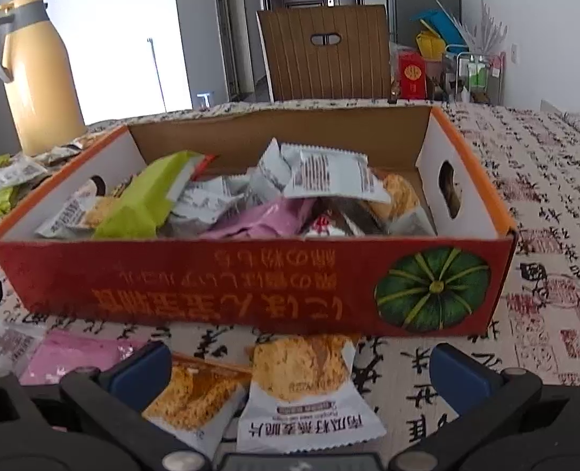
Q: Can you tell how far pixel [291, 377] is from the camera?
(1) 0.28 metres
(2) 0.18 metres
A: (2)
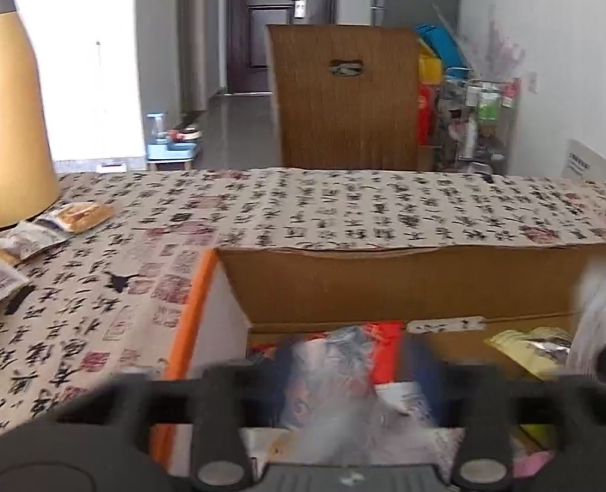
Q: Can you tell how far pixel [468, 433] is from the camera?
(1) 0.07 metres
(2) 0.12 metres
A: (1)
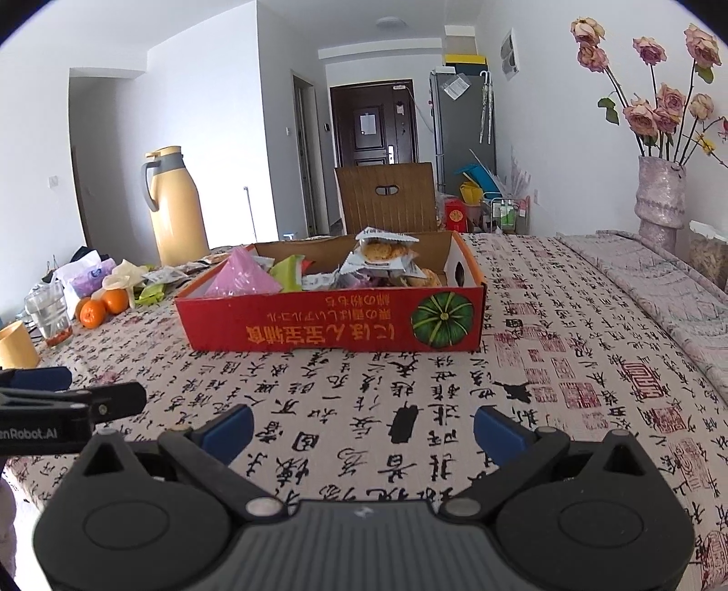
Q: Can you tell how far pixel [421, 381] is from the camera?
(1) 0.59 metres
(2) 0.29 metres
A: (2)
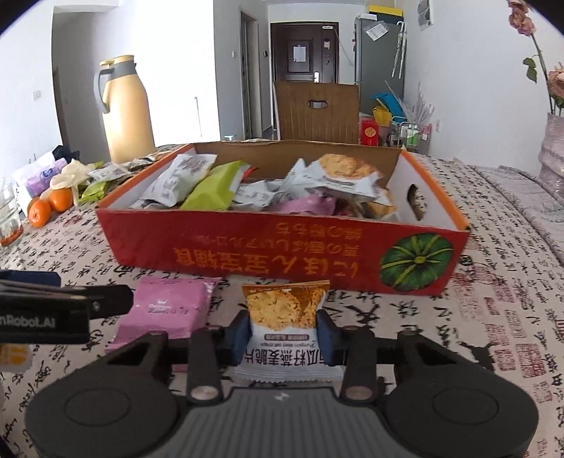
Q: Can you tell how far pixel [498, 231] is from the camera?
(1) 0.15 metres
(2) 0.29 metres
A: (2)
